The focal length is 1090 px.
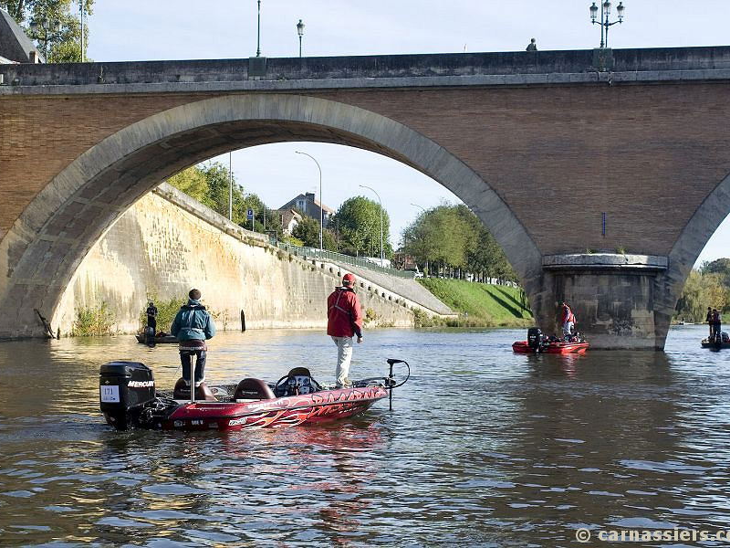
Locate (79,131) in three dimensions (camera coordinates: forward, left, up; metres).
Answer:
(32.22, 8.47, 4.21)

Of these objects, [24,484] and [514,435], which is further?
[514,435]

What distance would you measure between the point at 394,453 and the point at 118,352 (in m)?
19.5

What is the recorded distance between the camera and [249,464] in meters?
10.2

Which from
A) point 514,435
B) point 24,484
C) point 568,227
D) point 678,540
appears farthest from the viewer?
point 568,227

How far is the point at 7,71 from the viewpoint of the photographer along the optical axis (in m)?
33.0

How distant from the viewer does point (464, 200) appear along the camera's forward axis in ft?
96.7

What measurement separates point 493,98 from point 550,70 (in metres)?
1.69

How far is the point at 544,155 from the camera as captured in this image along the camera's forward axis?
2949cm

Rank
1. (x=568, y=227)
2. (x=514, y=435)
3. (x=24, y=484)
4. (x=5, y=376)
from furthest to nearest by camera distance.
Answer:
(x=568, y=227), (x=5, y=376), (x=514, y=435), (x=24, y=484)

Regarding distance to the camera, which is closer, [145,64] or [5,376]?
[5,376]

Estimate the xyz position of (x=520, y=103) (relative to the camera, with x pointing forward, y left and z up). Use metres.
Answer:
(29.72, -4.24, 4.64)

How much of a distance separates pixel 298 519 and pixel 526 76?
23193 millimetres

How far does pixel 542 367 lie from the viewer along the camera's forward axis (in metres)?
24.2

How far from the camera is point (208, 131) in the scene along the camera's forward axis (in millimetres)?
32545

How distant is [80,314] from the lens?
4073cm

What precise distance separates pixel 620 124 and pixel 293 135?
10.6 meters

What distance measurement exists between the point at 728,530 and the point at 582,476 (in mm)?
2117

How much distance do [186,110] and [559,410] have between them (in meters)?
19.2

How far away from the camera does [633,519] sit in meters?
8.03

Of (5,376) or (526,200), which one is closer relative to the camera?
(5,376)

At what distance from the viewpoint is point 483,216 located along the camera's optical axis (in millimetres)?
29584

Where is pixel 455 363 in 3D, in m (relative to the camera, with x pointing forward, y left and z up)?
(26.45, -2.20, -2.16)
